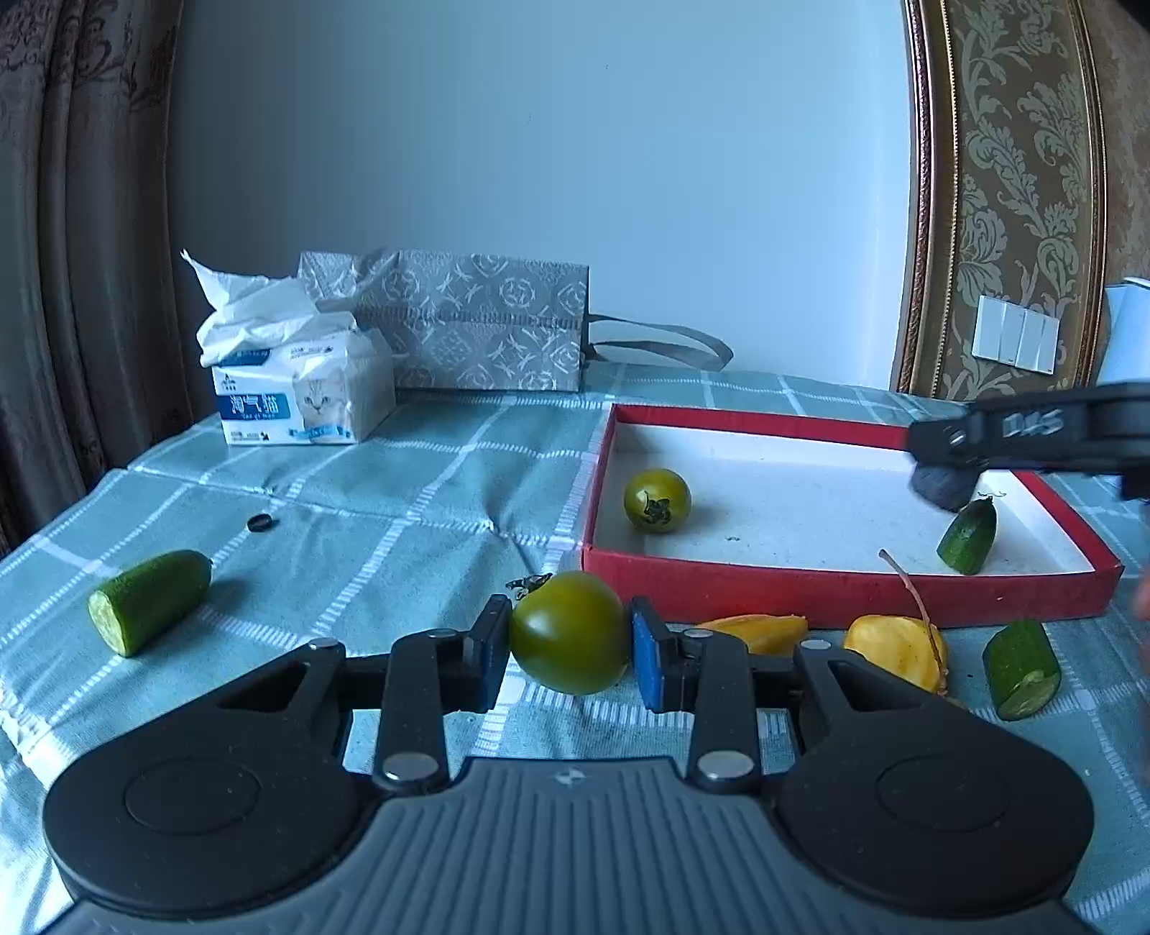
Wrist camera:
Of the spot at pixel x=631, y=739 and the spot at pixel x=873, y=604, the spot at pixel x=631, y=739 is lower.
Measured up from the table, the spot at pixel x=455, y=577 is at 0.000 m.
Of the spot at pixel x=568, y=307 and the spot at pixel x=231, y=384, the spot at pixel x=568, y=307 is higher.
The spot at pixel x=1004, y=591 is 0.028 m above the table.
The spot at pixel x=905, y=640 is 0.025 m above the table.
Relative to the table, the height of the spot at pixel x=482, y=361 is 0.032 m.
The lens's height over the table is 0.155 m.
